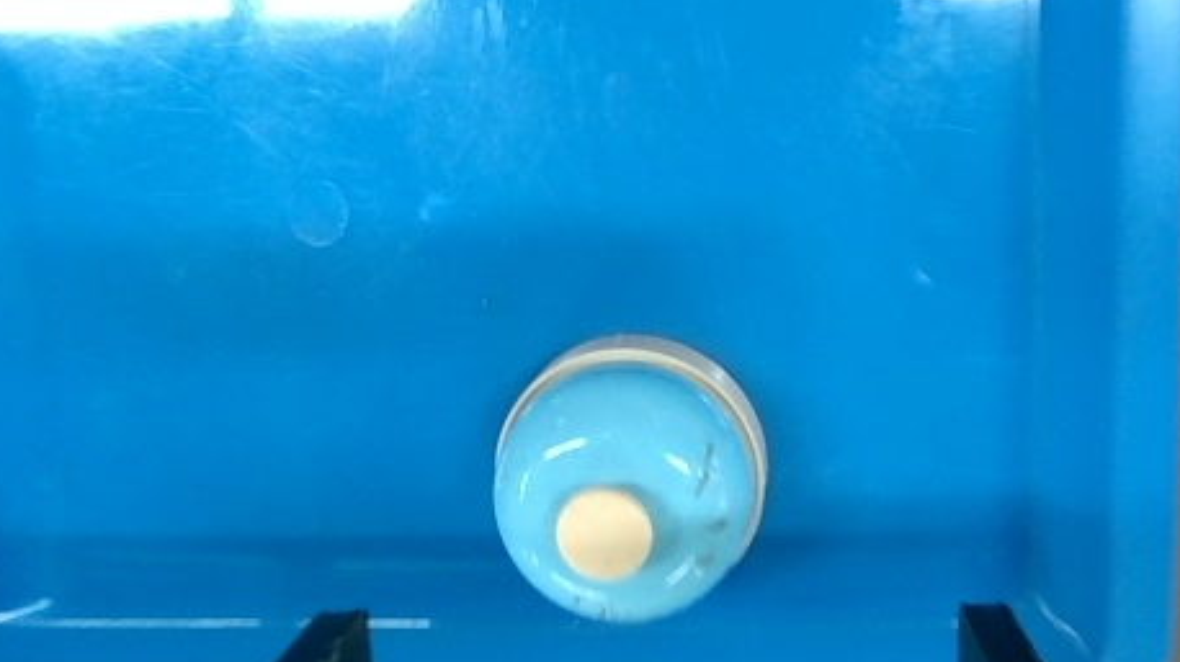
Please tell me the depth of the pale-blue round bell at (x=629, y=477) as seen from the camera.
About 212 mm.
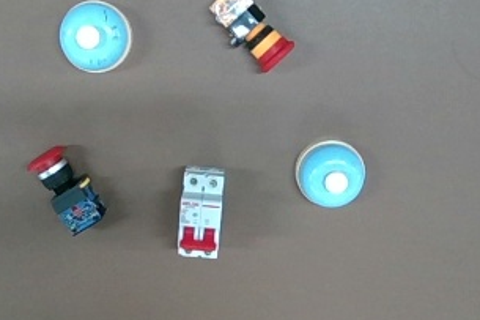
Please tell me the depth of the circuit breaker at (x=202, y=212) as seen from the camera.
About 520 mm.
